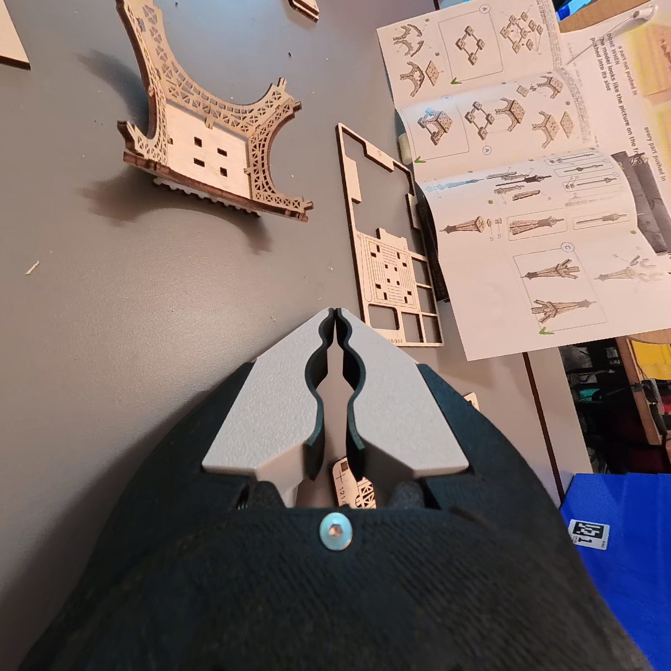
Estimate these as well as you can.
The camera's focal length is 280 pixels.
[request] Which is nearer in depth, the printed instruction sheet near (526, 199) or the surface at (39, 279)?
[reply] The surface at (39, 279).
[request] Estimate how far from the lens the surface at (88, 6) is.
[reply] Around 11.5 centimeters.
[request] If I'm looking through this camera, how far away is the surface at (109, 465)?
[reply] Around 9.0 centimeters.
[request] does the camera sit more than 200 centimeters from the surface at (623, 417)
[reply] No.
[request] I'd like the distance from the camera to the surface at (88, 255).
[reply] Around 9.8 centimeters.
